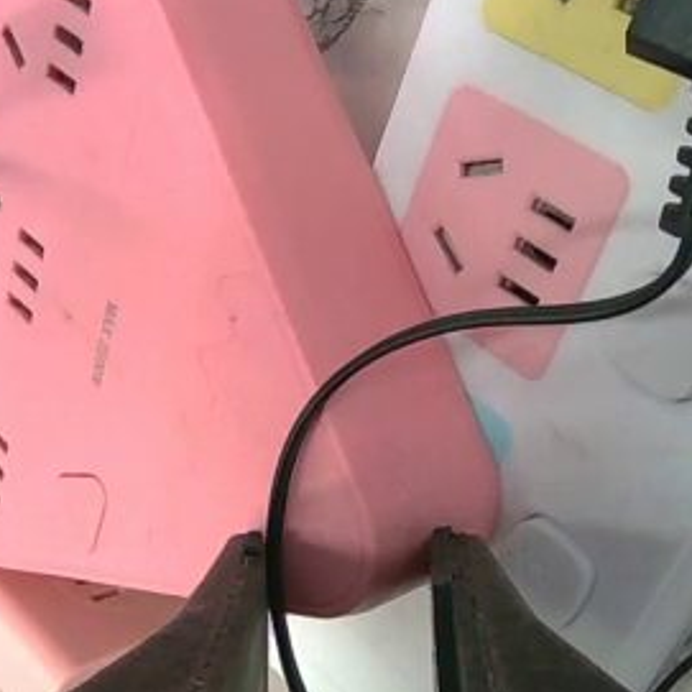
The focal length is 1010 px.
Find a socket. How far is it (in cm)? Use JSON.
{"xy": [517, 205], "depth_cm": 13.7}
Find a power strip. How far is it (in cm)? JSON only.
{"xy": [652, 432], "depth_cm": 13.7}
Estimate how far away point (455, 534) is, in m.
0.140
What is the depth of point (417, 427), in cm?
13.9
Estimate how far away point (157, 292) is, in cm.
14.6
